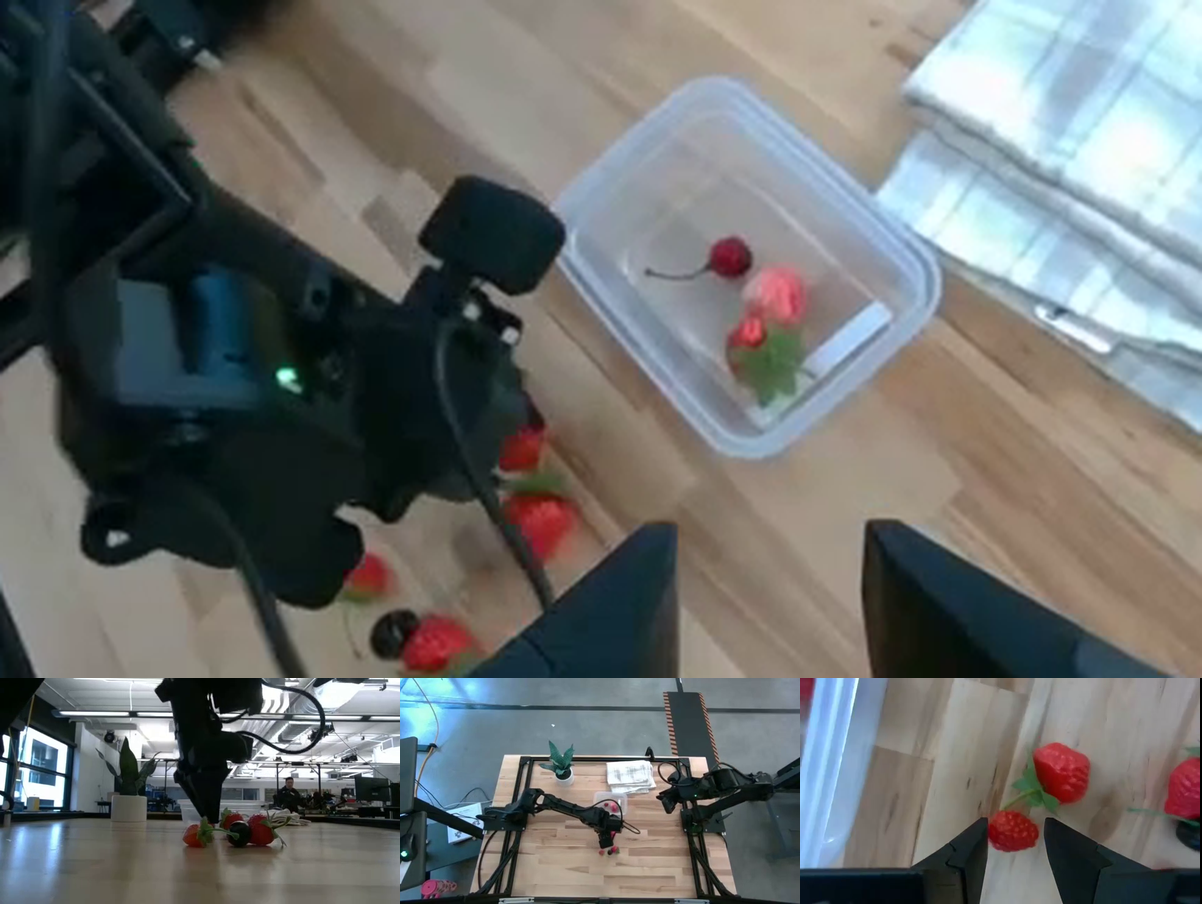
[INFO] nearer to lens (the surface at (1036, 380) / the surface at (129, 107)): The surface at (129, 107)
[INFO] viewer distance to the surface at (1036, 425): 373 mm
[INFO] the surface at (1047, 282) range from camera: 377 mm
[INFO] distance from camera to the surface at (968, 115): 407 mm
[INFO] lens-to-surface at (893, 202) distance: 421 mm
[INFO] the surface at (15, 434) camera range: 633 mm
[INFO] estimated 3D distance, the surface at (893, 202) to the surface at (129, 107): 310 mm
